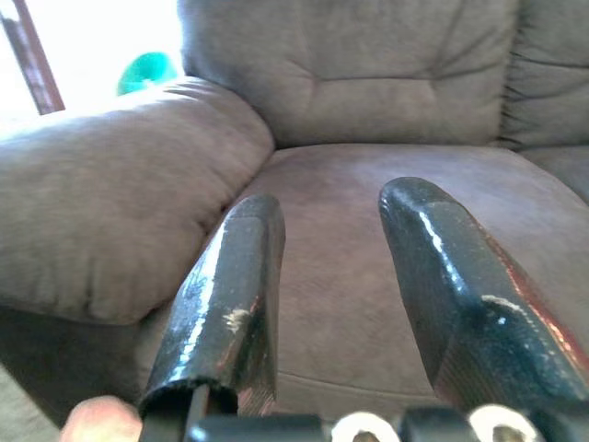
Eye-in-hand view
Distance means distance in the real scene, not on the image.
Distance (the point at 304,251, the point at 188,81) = 0.49 m
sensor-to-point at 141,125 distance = 0.45 m
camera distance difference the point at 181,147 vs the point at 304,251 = 0.07 m
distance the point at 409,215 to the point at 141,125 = 0.43 m
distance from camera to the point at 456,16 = 0.65 m
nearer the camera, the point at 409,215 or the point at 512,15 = the point at 409,215
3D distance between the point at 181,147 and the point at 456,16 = 0.54 m
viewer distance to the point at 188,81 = 0.71 m
